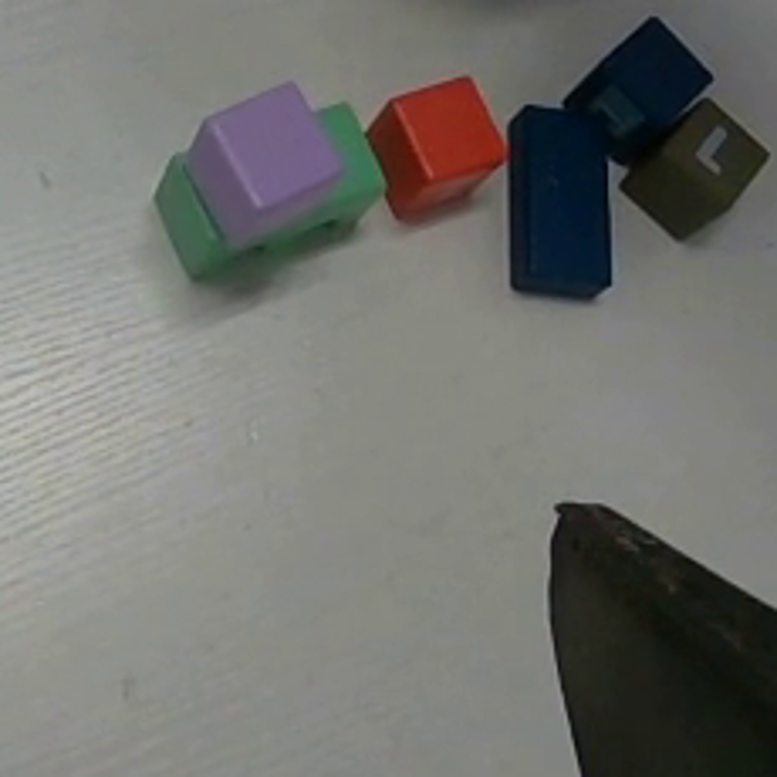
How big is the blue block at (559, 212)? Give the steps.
Actual size: about 6.2 cm
Edge pixels: (559, 109), (559, 295)
Size in the image = 295 - 109 = 186 px
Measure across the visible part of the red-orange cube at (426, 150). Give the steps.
Actual size: about 3.6 cm
Edge pixels: (383, 165), (495, 128)
Size in the image = sqrt((495 - 383)^2 + (165 - 128)^2) = 118 px
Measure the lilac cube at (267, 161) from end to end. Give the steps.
Actual size: about 3.6 cm
Edge pixels: (205, 196), (323, 131)
Size in the image = sqrt((323 - 205)^2 + (196 - 131)^2) = 135 px
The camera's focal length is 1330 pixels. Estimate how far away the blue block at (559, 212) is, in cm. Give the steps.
Distance from the camera = focal length * actual size / size in the image = 1330 * 6.2 / 186 = 44.3 cm
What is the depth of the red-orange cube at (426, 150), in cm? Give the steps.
Distance from the camera = focal length * actual size / size in the image = 1330 * 3.6 / 118 = 40.6 cm
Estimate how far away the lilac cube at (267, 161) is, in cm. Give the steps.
Distance from the camera = focal length * actual size / size in the image = 1330 * 3.6 / 135 = 35.5 cm
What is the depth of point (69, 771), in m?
0.36
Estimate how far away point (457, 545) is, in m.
0.40
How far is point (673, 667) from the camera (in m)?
0.11
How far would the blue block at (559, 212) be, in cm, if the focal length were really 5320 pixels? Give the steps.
Distance from the camera = focal length * actual size / size in the image = 5320 * 6.2 / 186 = 177.3 cm
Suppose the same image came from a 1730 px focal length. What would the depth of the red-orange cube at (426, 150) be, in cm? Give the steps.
Distance from the camera = focal length * actual size / size in the image = 1730 * 3.6 / 118 = 52.8 cm
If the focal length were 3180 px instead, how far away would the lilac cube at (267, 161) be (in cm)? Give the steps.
Distance from the camera = focal length * actual size / size in the image = 3180 * 3.6 / 135 = 84.8 cm
